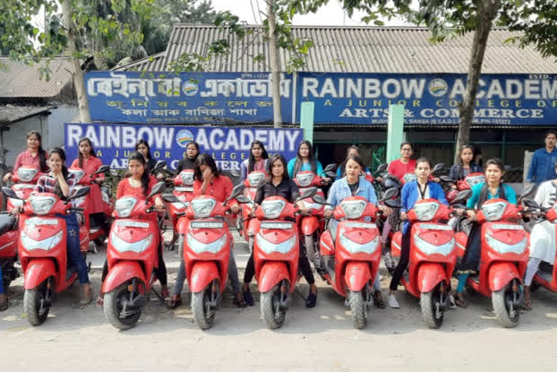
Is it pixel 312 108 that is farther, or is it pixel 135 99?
pixel 135 99

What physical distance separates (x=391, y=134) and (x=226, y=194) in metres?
3.85

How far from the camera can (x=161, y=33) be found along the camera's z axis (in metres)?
29.7

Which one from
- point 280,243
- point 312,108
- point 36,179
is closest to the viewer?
point 280,243

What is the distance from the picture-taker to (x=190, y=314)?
4900mm

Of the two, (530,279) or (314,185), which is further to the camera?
(314,185)

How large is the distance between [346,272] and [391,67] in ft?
42.0

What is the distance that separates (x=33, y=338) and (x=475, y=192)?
4.50 meters

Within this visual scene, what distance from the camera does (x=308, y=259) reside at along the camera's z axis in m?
5.68

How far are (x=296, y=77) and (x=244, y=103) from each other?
1307 millimetres

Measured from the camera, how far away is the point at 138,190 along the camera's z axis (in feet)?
16.7

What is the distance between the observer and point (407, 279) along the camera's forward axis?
201 inches

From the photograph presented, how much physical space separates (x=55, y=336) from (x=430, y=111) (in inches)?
379

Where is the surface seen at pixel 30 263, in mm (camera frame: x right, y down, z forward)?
(-2223, 691, 4452)

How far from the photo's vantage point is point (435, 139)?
12575mm

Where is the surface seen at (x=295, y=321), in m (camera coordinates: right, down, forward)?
(0.16, 1.27, 4.70)

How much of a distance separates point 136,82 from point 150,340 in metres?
7.72

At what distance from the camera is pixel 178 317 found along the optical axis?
4.79m

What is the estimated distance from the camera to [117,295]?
428 cm

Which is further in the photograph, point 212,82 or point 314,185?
point 212,82

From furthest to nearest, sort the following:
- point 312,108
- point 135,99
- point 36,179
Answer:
point 135,99
point 312,108
point 36,179

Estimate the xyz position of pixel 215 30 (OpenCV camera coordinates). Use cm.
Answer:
(-226, -557, 1814)

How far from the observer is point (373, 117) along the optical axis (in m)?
11.6
